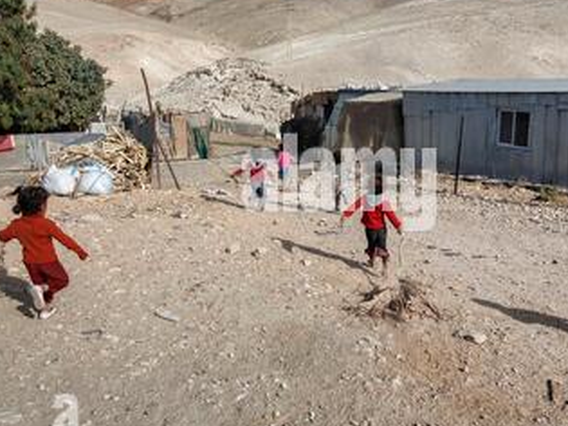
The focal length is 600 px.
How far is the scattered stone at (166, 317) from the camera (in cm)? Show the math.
Opposite edges: (153, 312), (179, 320)
Real span: about 28.7 cm
Apparent span = sqrt((179 - 153)^2 + (320 - 312)^2) = 27 px
Distance = focal length * real span / apparent span = 600 * 28.7 / 27 = 637.8 cm
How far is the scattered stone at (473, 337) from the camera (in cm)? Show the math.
Opposite edges: (457, 332), (487, 340)
Real span: about 31.2 cm
Apparent span = sqrt((487 - 457)^2 + (340 - 332)^2) = 31 px
Distance = focal length * real span / apparent span = 600 * 31.2 / 31 = 603.9 cm
